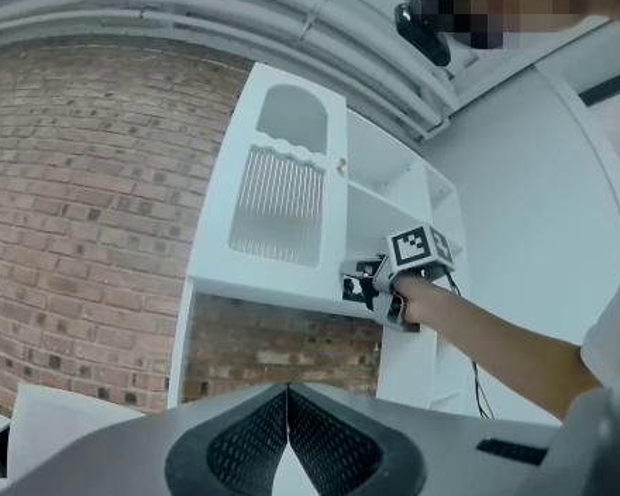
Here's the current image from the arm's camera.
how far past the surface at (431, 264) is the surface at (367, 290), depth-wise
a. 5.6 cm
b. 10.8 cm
b
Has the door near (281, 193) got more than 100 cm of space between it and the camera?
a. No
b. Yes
a
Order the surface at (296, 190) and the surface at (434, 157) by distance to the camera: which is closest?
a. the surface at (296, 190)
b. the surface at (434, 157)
a
